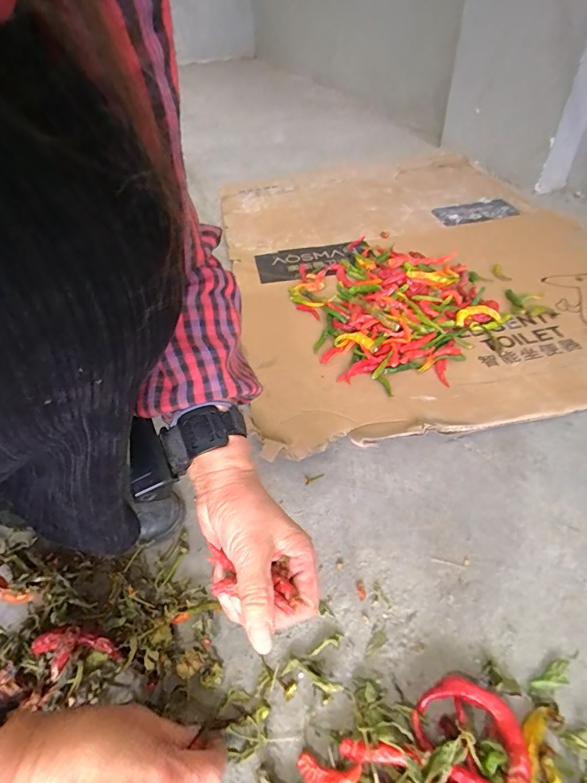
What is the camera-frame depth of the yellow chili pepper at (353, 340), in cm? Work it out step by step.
Opposite edges: (334, 339), (375, 344)
Actual span parallel to the image plane ≈ 6.4 cm
Span in pixels = sqrt((375 - 334)^2 + (344 - 339)^2) = 41 px
Focal length ≈ 390 px
Depth = focal length * actual span / span in pixels = 390 * 6.4 / 41 = 60.9 cm
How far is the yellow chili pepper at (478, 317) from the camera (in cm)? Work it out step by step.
Opposite edges: (455, 319), (501, 316)
Actual span parallel to the image plane ≈ 7.6 cm
Span in pixels = sqrt((501 - 455)^2 + (319 - 316)^2) = 46 px
Depth = focal length * actual span / span in pixels = 390 * 7.6 / 46 = 64.4 cm
